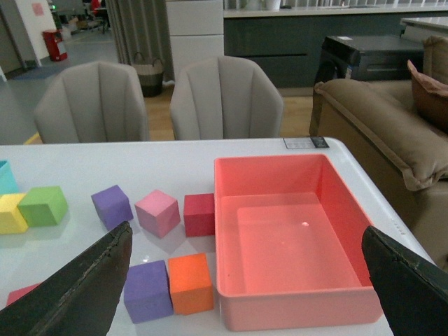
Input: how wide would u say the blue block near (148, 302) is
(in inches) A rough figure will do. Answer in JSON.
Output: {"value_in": 2}
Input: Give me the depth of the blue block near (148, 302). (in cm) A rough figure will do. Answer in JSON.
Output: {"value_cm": 38}
